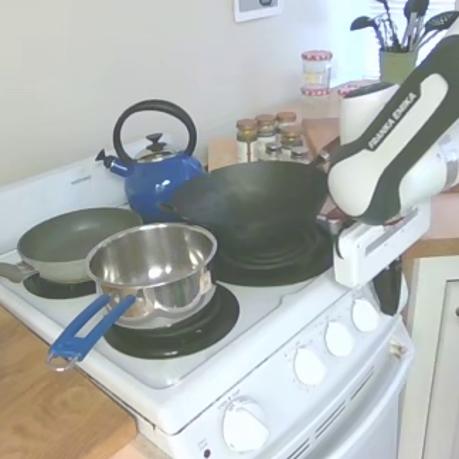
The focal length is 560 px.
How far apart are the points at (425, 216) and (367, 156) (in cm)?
29.7
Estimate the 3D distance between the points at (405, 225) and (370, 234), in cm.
8.8
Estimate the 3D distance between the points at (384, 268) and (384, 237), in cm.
5.1
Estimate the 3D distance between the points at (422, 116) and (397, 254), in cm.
32.6
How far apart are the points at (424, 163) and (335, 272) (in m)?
0.212
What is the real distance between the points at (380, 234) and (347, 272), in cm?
7.7
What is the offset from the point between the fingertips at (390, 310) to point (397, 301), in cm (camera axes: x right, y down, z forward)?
0.6, -1.8, -1.3
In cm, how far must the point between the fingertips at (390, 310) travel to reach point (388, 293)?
4.6
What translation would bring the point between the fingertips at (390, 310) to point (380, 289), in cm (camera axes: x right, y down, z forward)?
-2.2, -3.6, -2.2
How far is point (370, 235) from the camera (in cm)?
74.6
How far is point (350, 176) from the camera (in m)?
0.612
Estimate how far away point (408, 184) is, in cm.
59.8
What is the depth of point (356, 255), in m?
0.731
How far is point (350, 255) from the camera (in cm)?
72.7
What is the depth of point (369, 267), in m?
0.754
